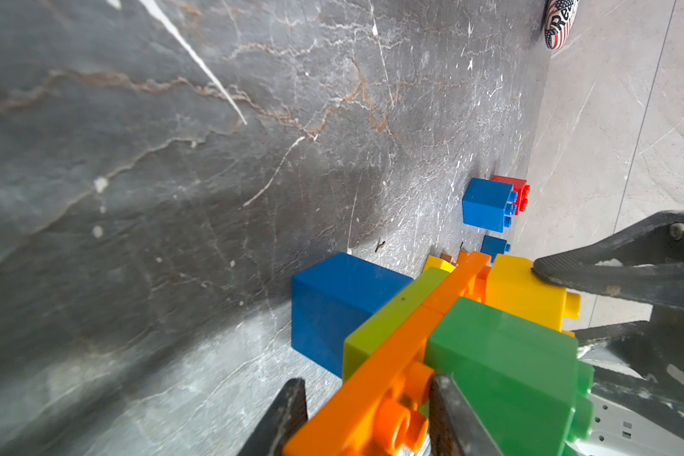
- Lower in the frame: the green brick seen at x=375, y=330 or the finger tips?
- The finger tips
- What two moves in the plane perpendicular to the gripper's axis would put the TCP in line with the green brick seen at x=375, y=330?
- Right: 0.003 m and up: 0.016 m
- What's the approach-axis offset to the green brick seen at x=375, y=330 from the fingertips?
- 0.009 m
